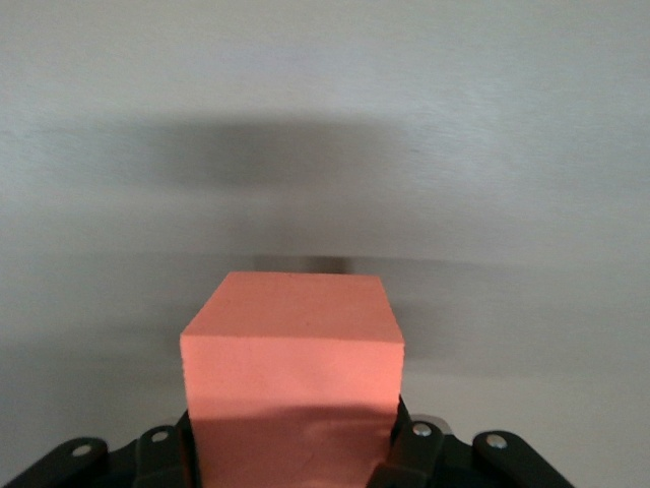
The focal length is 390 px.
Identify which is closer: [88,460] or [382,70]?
[88,460]

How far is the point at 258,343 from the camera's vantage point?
4.14 inches

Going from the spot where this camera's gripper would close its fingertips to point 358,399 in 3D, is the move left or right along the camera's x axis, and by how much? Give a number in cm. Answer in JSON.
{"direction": "right", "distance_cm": 1.9}

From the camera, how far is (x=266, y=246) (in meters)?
0.195

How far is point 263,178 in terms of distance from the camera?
18.7 cm

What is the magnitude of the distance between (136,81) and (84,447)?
152 millimetres

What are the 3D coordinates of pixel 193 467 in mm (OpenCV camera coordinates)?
(-38, 63, 111)

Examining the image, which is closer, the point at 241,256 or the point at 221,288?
the point at 221,288

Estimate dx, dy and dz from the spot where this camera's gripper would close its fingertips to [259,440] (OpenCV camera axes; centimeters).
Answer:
(-0.9, -0.3, -5.1)

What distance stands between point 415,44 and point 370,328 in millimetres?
128

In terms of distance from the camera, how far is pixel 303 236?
0.193 meters

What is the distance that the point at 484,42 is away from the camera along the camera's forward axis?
16.8 cm

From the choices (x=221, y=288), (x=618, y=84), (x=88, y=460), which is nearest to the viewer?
(x=88, y=460)

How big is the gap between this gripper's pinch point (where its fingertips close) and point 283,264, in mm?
61

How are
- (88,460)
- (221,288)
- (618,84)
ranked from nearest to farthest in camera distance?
(88,460) → (221,288) → (618,84)

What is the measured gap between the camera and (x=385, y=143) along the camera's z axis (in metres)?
0.181

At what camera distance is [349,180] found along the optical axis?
185mm

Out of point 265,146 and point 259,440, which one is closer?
point 259,440

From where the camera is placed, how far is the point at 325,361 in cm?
10.7

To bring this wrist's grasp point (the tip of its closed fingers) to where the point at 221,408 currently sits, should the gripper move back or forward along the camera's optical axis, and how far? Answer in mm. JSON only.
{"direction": "back", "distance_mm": 53}

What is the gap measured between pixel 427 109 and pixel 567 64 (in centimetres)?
6.2

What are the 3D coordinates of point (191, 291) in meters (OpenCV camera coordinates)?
(-0.070, 0.024, 0.203)

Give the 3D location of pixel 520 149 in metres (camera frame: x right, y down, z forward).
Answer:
(0.088, -0.044, 0.178)

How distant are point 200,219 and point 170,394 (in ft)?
0.339

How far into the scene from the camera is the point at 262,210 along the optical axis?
0.191 meters

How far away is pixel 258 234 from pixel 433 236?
0.279ft

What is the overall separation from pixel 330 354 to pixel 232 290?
49mm
